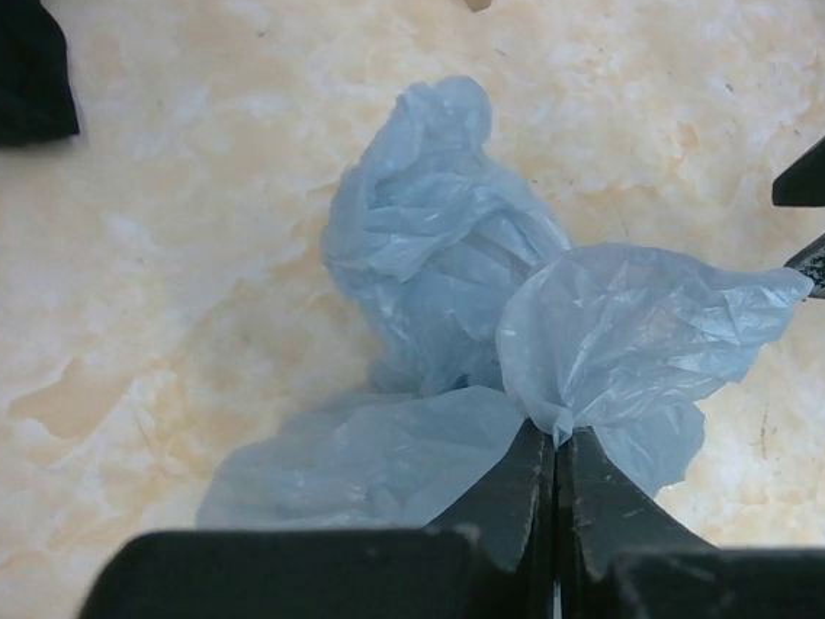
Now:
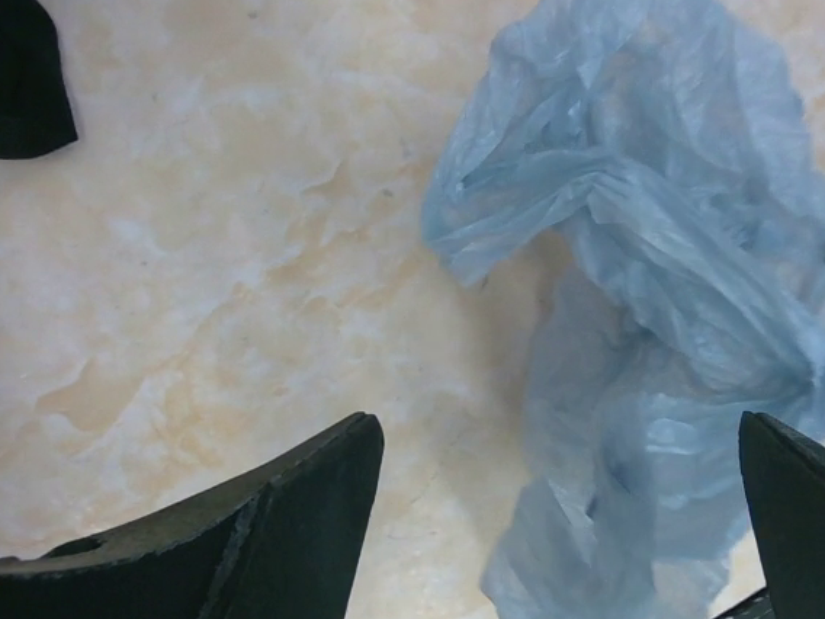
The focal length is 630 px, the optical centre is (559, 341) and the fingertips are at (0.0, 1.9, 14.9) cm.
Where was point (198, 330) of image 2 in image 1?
[195, 328]
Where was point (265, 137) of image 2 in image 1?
[270, 140]
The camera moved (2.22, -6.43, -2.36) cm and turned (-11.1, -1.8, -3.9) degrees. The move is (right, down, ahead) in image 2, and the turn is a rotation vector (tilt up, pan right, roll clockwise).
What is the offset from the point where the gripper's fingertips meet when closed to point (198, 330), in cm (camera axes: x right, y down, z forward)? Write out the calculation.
In image 1: (195, 328)
Lens distortion: small
Without the rotation = (195, 328) rotated by (11.1, 1.8, 3.9) degrees = (218, 181)
Disparity in y = 181 − 330 = -149 px
Pixels from centre = 181 − 341 = -160 px
Depth = (focal length × move down − pixels from centre × move ahead) ÷ disparity = (630 × (-6.43) − (-160) × (-2.36)) ÷ (-149) = (-4050.9 − 377.6) ÷ (-149) = -4428.5 ÷ (-149) = 29.7 cm
Right of the camera ≈ -17.2 cm
Down from the camera ≈ -0.5 cm
From the fingertips = (right, down, depth) − fingertips = (-17.2, -0.5, 29.7) − (0.0, 1.9, 14.9) = (-17.2, -2.4, 14.8) cm
If I closed now, would that point be between the fingertips? no
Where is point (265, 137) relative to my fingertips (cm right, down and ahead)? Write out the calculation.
In image 1: (270, 140)
Lens distortion: small
Without the rotation = (270, 140) rotated by (11.1, 1.8, 3.9) degrees = (289, -22)
Disparity in y = -22 − 137 = -159 px
Pixels from centre = -22 − 341 = -363 px
Depth = (focal length × move down − pixels from centre × move ahead) ÷ disparity = (630 × (-6.43) − (-363) × (-2.36)) ÷ (-159) = (-4050.9 − 856.68) ÷ (-159) = -4907.58 ÷ (-159) = 30.9 cm
Right of the camera ≈ -14.6 cm
Down from the camera ≈ -10.1 cm
From the fingertips = (right, down, depth) − fingertips = (-14.6, -10.1, 30.9) − (0.0, 1.9, 14.9) = (-14.6, -12.0, 16.0) cm
If I closed now, would that point be between the fingertips? no
